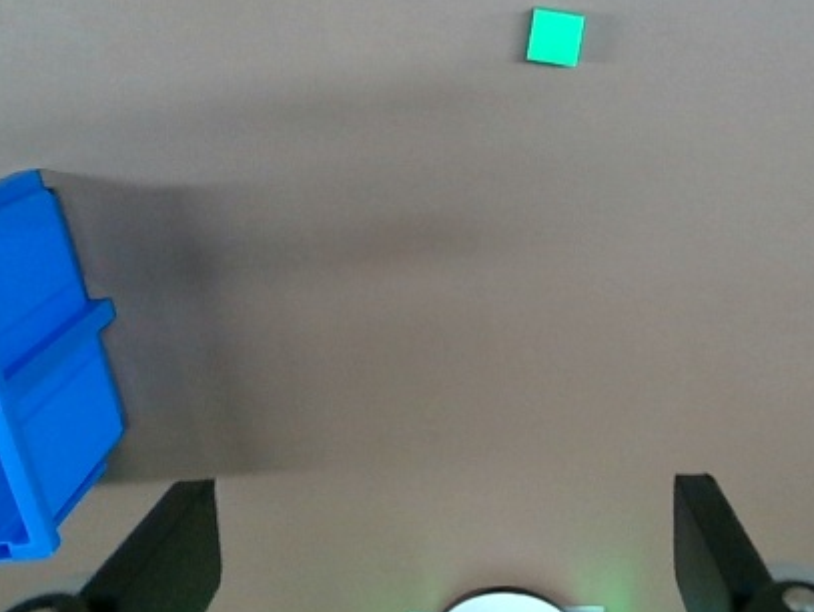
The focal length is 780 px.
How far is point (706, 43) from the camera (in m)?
0.562
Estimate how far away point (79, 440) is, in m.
0.606
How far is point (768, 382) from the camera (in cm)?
64.5
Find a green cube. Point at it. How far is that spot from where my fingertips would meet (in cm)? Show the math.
Where the fingertips would meet: at (447, 490), depth ≈ 16.4 cm
Green cube: at (554, 29), depth ≈ 53.6 cm
Forward = object depth - fingertip depth = 53.6 - 16.4 = 37.2 cm
Right of the fingertips ≈ 4.9 cm
Down from the fingertips ≈ -18.3 cm
Total distance = √(forward² + right² + down²) = √(37.2² + 4.9² + (-18.3)²) = 41.7 cm
